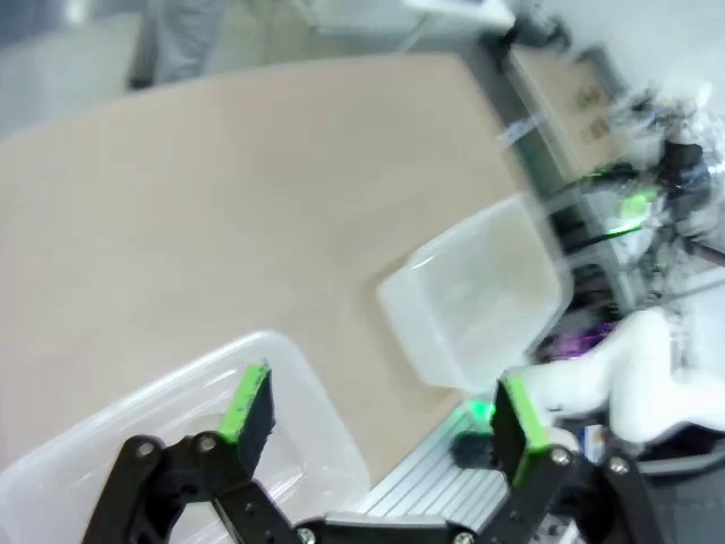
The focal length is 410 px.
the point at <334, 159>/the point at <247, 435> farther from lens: the point at <334, 159>
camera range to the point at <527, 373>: 80.1 centimetres
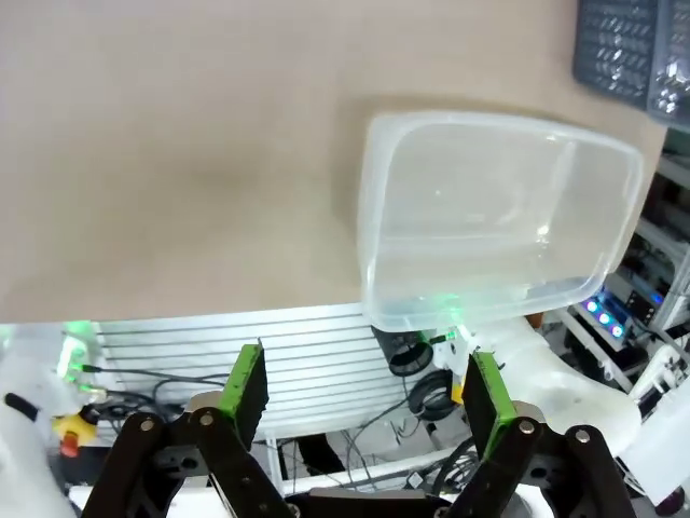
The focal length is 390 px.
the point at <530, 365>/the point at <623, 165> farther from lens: the point at <530, 365>
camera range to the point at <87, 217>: 33.6 centimetres
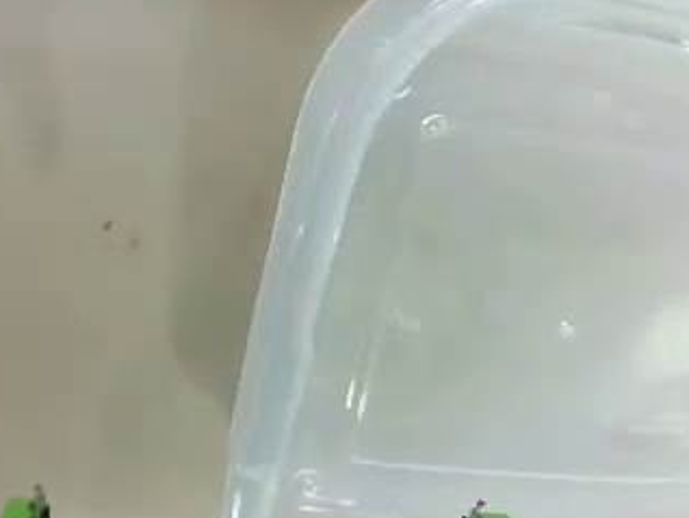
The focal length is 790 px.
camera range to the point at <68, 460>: 22.9 centimetres
